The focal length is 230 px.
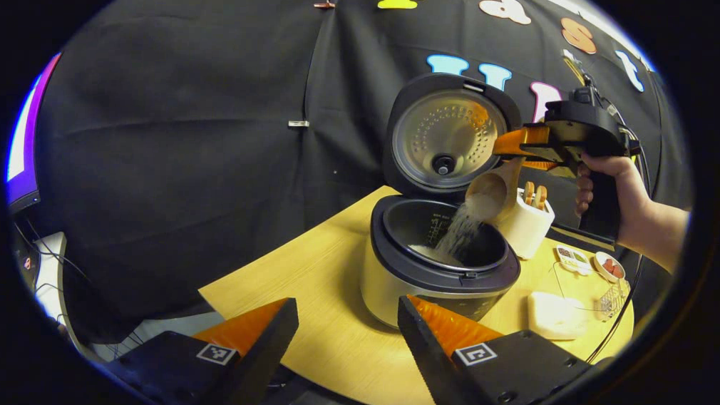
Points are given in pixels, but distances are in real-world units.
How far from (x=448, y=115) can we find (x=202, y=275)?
0.975 metres

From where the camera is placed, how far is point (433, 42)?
2.237 feet

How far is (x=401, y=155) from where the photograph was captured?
389 millimetres

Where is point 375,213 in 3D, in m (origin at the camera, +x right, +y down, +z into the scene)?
(0.025, 0.020, 0.365)

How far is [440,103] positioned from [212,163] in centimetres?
69.2

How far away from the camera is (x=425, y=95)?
12.00 inches

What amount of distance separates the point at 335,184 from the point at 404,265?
2.712 ft

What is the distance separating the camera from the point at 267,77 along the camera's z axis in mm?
678

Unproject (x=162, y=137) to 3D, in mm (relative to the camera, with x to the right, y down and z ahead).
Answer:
(-561, -207, 442)

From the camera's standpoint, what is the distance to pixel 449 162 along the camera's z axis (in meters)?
0.388

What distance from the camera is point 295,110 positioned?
2.855 feet

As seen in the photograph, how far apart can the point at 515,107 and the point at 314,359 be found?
0.520m

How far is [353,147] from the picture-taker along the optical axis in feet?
3.104

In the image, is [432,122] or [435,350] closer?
[435,350]

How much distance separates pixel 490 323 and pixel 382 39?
116.8 cm

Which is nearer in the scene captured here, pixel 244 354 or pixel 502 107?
pixel 244 354

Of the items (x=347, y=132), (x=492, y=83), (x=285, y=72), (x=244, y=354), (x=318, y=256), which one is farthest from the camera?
(x=347, y=132)

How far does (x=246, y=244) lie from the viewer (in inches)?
34.36

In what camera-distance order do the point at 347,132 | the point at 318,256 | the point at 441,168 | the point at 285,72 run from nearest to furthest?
the point at 441,168, the point at 318,256, the point at 285,72, the point at 347,132

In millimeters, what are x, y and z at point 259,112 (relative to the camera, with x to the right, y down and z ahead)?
(-366, -377, 720)

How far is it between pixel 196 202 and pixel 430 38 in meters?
1.152

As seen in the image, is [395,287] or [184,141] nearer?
[395,287]

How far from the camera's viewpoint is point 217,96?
0.546 m
